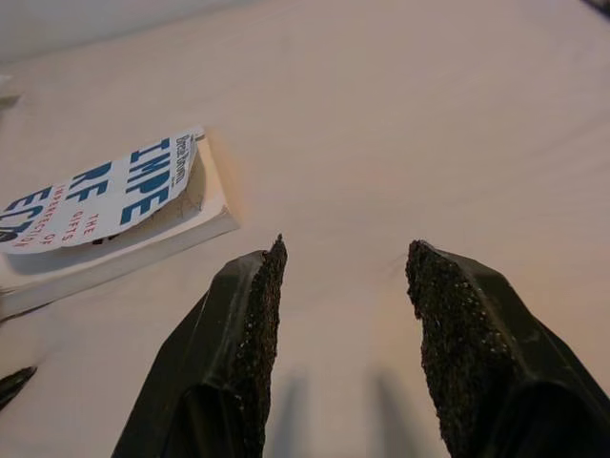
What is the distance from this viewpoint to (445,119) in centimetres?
33.5

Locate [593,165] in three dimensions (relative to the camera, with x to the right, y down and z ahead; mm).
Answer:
(190, -39, 255)

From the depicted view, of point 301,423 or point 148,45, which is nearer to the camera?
point 301,423

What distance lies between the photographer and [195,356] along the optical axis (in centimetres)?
6.4

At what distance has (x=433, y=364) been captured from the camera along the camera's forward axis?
0.088 m

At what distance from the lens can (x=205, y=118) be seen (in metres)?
0.438

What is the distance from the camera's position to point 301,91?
0.438 metres

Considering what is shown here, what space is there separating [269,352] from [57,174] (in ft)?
1.400

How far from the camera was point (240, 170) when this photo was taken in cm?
34.9

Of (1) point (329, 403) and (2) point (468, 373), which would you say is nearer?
(2) point (468, 373)

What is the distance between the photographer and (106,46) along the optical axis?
803 mm

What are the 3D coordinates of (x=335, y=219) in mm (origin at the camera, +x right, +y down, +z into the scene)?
(22, -4, 277)

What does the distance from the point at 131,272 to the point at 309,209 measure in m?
0.139

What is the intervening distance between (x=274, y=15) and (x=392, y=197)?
62.6 centimetres

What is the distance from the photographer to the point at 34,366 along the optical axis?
0.246m

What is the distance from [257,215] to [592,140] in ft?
0.802

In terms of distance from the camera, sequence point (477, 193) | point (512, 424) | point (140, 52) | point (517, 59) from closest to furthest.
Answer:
1. point (512, 424)
2. point (477, 193)
3. point (517, 59)
4. point (140, 52)

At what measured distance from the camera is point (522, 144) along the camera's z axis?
0.286m

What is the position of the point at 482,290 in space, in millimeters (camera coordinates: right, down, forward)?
(33, 12, 73)

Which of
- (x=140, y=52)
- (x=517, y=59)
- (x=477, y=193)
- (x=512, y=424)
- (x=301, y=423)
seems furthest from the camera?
(x=140, y=52)

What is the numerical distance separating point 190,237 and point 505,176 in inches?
9.11

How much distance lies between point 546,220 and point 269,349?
21.7 centimetres
